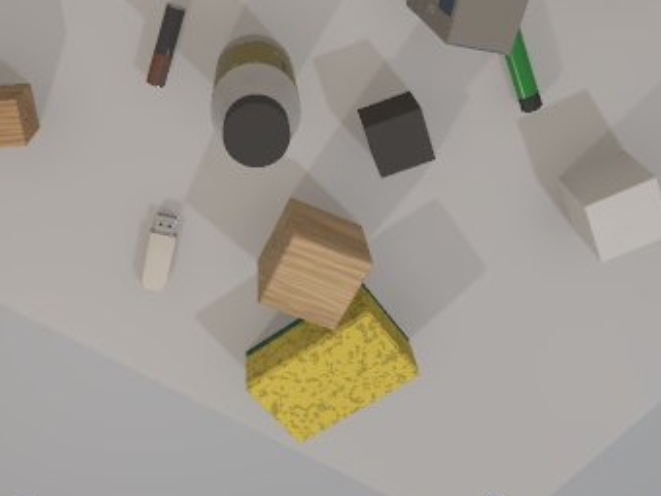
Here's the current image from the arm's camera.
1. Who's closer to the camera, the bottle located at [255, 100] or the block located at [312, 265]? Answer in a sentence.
The bottle sits closer.
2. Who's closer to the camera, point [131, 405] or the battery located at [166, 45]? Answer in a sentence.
The battery located at [166, 45] sits closer.
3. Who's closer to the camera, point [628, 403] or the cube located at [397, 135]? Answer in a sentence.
The cube located at [397, 135] sits closer.
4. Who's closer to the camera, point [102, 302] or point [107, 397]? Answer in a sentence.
Point [102, 302] sits closer.
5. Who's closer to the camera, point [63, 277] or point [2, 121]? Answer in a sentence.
Point [2, 121] sits closer.
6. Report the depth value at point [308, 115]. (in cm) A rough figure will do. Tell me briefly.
42 centimeters or so.
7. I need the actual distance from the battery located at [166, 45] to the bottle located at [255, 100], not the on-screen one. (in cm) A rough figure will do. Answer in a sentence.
It's about 10 centimeters.
